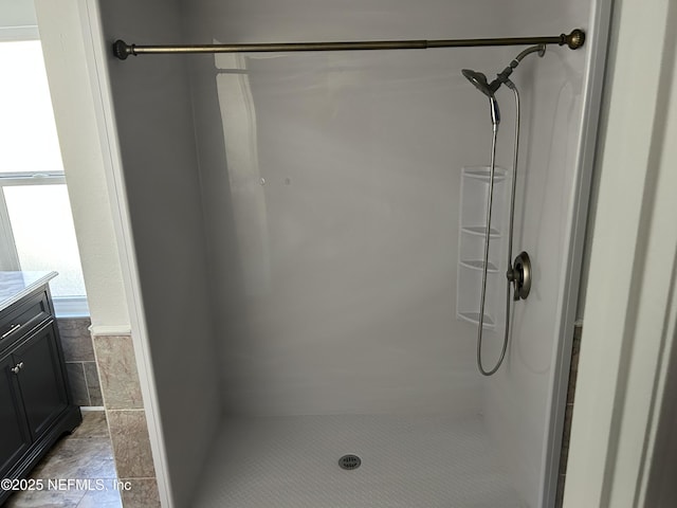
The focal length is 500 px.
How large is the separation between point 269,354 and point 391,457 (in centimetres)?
80

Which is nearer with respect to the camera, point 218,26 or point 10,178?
point 218,26

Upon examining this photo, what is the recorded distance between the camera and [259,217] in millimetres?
2406

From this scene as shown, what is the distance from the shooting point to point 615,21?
1.34m

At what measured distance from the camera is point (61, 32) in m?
1.44

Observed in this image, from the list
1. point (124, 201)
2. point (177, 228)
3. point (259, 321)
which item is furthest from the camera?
point (259, 321)

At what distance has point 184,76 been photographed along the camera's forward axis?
7.16ft

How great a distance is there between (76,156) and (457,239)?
164cm

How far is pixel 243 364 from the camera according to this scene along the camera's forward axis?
104 inches

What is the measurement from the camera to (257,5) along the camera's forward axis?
7.03 feet

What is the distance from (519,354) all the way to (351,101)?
130cm

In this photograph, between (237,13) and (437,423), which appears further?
(437,423)

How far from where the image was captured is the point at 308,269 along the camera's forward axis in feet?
8.14

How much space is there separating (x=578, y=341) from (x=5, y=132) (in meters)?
3.03

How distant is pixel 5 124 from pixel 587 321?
10.4 feet

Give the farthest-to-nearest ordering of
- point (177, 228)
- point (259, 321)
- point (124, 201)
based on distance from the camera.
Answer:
point (259, 321) → point (177, 228) → point (124, 201)

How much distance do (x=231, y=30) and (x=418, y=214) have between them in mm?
1170

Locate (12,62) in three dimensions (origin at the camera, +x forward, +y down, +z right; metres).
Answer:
(2.69, -1.02, -1.75)

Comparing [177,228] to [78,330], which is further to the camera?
[78,330]

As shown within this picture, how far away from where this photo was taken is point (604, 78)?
1391 mm

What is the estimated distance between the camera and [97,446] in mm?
2668

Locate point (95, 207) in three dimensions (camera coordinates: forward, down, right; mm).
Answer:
(1568, -144, -759)

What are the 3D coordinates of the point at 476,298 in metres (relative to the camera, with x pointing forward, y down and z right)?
(2.45, 0.22, 0.67)
